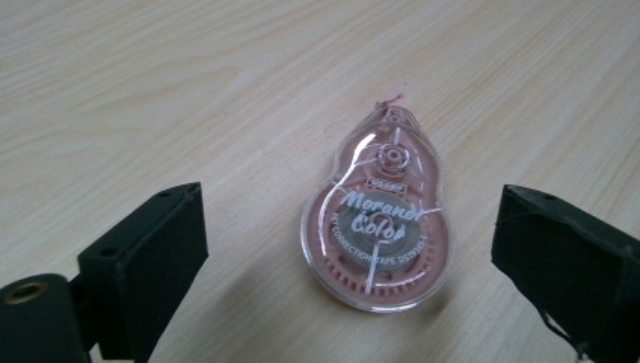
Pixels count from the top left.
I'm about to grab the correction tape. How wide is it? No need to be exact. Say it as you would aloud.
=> two inches
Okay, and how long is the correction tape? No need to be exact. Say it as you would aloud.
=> three inches
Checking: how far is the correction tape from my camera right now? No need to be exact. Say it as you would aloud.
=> four inches
